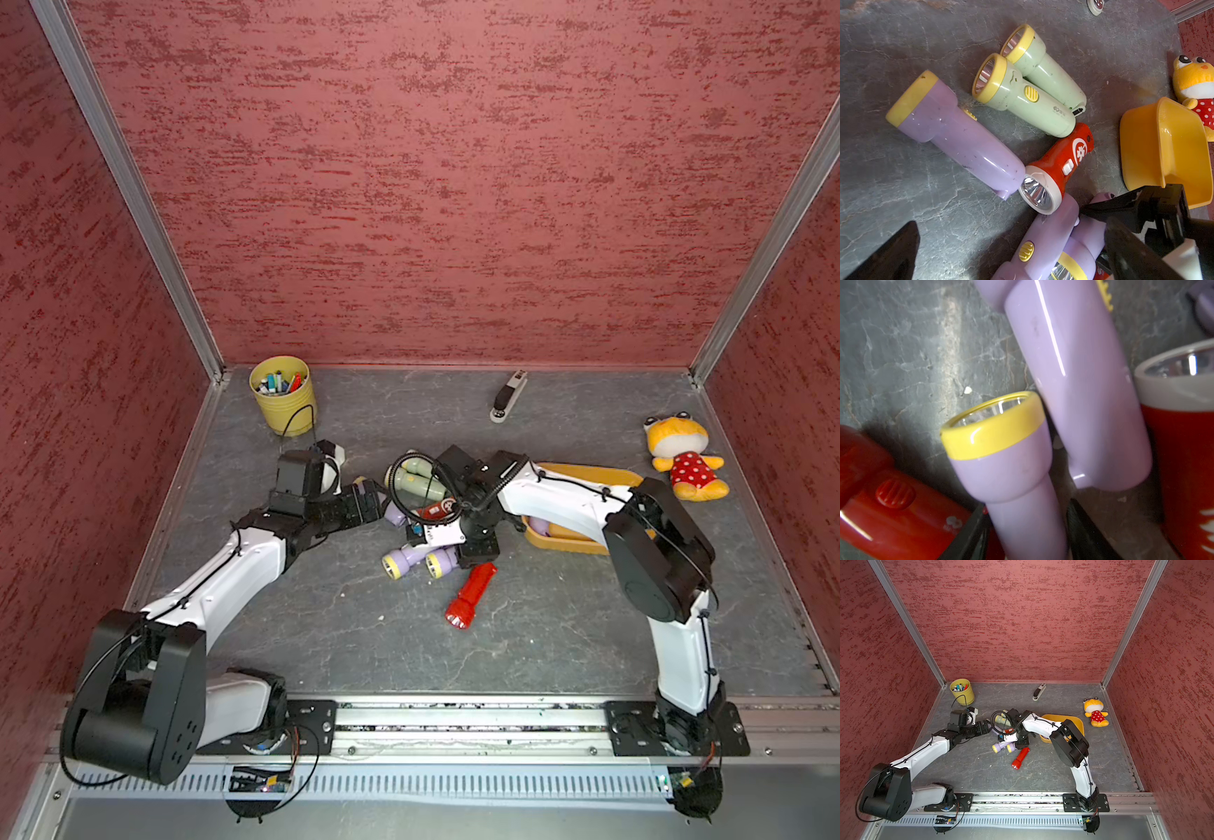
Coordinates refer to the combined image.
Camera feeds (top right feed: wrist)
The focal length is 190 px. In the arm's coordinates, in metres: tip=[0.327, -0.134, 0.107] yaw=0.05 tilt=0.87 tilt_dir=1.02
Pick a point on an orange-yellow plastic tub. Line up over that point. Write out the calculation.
Orange-yellow plastic tub: at (1137, 156)
Spot straight below the gripper: (952, 199)
Offset right in the image: about 0.272 m
Offset up in the image: about 0.038 m
Image right, in the arm's axes = (cos(yaw), sin(yaw)) = (cos(0.05), sin(0.05)) = (0.999, 0.050)
Image up, in the arm's axes = (-sin(yaw), cos(yaw)) = (-0.050, 0.999)
Move = offset right * image right + offset up * image up = 0.272 * (0.999, 0.050) + 0.038 * (-0.050, 0.999) = (0.270, 0.052) m
New position = tip + move = (0.327, -0.134) + (0.270, 0.052) = (0.597, -0.082) m
Length of the move = sqrt(0.270^2 + 0.052^2) = 0.275 m
Already lined up (within 0.02 m)? 0.275 >= 0.02, so no
